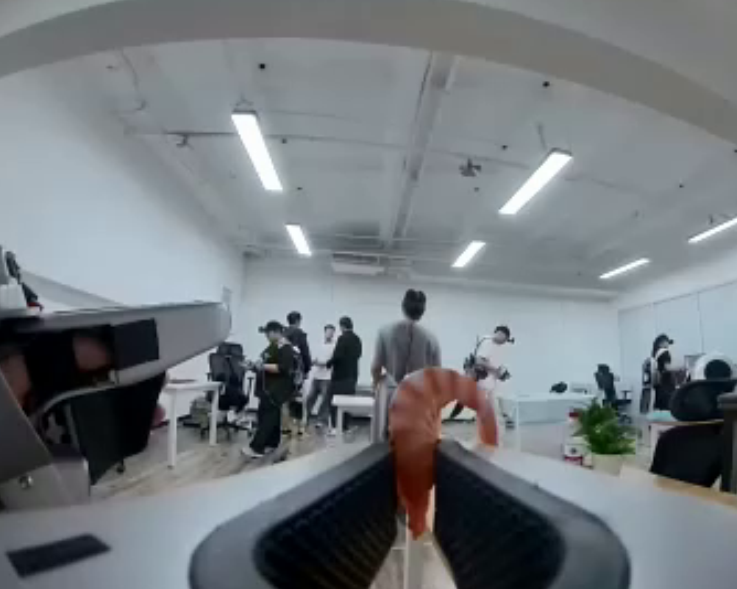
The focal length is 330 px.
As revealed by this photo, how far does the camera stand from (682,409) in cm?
89.4

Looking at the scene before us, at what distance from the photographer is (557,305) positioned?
6108 millimetres

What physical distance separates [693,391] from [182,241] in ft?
17.607

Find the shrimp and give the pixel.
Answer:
(411, 451)

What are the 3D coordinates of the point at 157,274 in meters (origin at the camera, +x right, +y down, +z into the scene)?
(-2.717, -0.235, 4.008)

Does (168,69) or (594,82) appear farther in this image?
(168,69)

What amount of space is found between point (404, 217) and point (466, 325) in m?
2.438

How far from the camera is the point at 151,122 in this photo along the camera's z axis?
10.317ft

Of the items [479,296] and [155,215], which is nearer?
[155,215]

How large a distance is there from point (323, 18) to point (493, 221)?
5162mm

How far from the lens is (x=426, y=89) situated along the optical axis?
252.7 centimetres

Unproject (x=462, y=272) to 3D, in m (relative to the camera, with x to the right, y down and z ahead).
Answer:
(1.817, -0.427, 6.277)

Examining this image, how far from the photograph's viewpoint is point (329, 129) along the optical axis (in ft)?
10.947

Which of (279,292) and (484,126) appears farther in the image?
(279,292)

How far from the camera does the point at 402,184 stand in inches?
168.57

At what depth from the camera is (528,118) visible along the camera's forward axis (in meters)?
3.021

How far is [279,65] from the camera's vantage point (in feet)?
8.259

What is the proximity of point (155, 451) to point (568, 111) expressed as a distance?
5623 mm
